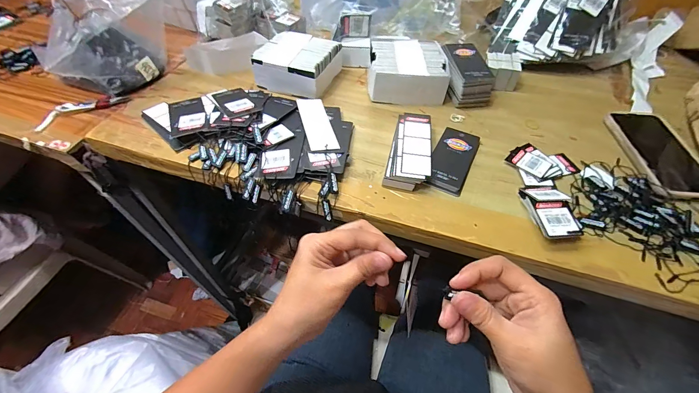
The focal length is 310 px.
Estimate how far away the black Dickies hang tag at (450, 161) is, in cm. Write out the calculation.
Endpoints: (463, 131), (440, 189)
True size: about 8.3 cm
Size in pixels = sqrt((463 - 440)^2 + (189 - 131)^2) = 62 px
Depth = focal length * true size / size in pixels = 310 * 8.3 / 62 = 41.5 cm
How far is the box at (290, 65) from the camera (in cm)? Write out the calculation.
Endpoints: (251, 65), (342, 65)
True size: about 15.0 cm
Size in pixels = 342 - 251 = 91 px
Depth = focal length * true size / size in pixels = 310 * 15.0 / 91 = 51.1 cm
